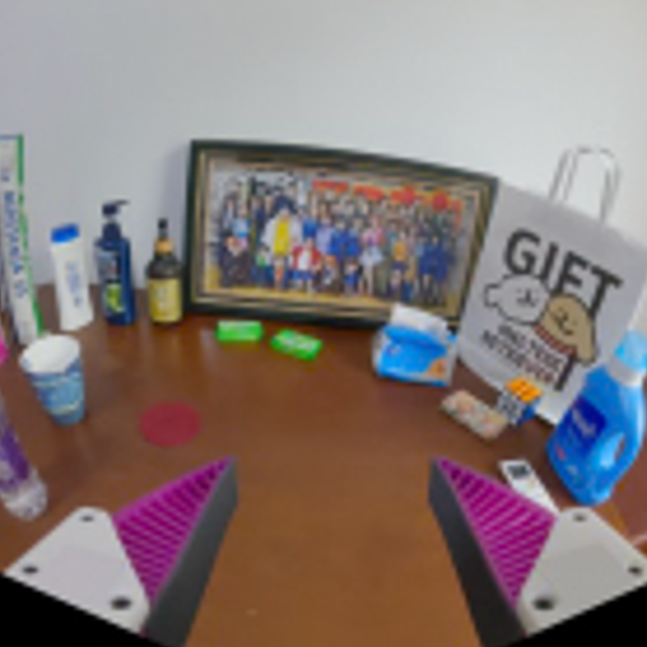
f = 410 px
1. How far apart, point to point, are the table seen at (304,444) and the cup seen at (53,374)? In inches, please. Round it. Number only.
14
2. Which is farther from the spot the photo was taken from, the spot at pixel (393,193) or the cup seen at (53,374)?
spot at pixel (393,193)
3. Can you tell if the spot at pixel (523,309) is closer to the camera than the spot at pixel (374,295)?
Yep
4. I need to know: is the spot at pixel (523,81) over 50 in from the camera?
Nope
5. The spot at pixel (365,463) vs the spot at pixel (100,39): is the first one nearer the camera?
Yep
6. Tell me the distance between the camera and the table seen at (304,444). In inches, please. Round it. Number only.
21
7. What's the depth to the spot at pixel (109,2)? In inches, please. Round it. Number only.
22
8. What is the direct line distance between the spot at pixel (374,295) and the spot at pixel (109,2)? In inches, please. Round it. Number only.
34
